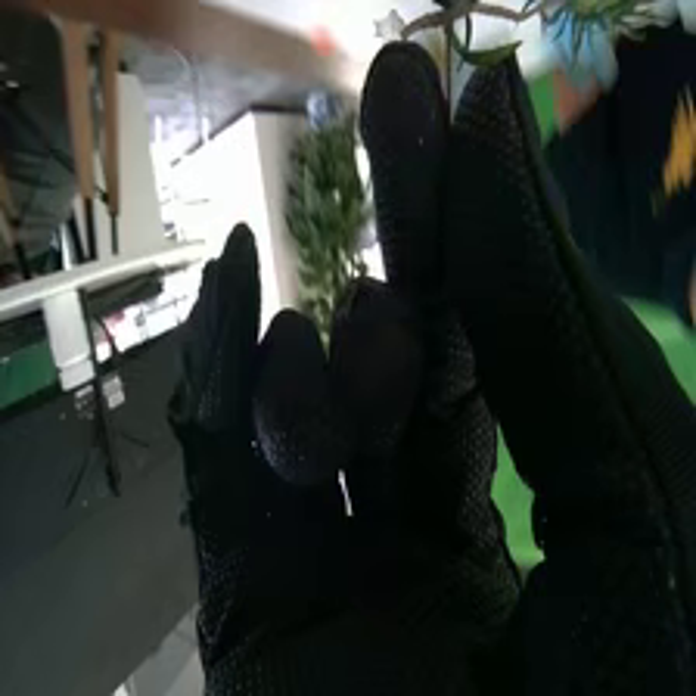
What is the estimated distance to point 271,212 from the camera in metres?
2.669

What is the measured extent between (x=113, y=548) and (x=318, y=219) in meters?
2.216

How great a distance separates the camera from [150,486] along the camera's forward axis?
0.718 meters

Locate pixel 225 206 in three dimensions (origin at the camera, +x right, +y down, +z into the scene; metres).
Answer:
(-0.983, -0.609, 2.729)

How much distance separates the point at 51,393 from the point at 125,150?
1.347m

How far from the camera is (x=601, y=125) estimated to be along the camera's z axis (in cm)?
68.1

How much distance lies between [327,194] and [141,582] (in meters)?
2.213

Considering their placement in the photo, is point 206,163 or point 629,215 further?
point 206,163

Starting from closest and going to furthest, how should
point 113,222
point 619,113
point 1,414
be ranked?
point 1,414 < point 619,113 < point 113,222

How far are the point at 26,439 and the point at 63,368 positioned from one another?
0.095 meters

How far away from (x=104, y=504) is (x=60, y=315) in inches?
9.05

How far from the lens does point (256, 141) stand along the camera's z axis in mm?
2556

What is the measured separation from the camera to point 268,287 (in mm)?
2718

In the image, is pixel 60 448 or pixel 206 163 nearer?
pixel 60 448

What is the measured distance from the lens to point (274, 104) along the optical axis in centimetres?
265.4

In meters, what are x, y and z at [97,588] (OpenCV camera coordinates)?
(-0.470, 0.254, 0.645)

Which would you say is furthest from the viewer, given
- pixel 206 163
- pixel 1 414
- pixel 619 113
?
pixel 206 163

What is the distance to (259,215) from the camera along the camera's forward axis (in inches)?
105.46

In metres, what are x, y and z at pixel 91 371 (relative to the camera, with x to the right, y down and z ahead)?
(-0.424, 0.024, 0.568)

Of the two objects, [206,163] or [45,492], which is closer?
[45,492]

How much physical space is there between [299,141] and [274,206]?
392 mm

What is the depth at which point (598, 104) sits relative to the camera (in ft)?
2.229

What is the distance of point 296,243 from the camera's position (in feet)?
9.294
